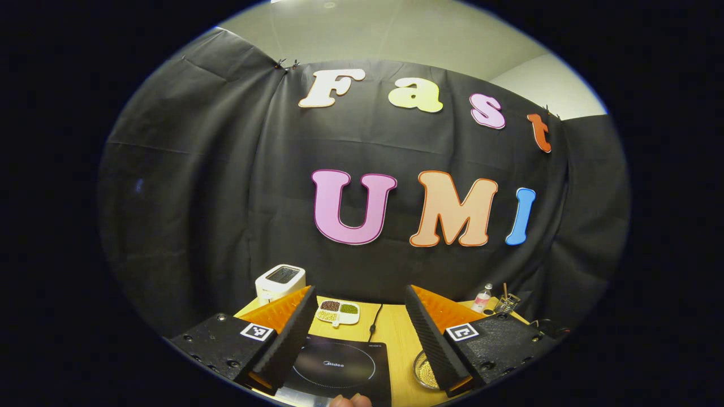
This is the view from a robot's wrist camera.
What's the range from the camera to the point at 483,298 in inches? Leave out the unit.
18.5

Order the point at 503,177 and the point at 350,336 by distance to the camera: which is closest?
point at 350,336

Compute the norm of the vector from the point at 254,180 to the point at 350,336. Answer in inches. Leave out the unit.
29.5

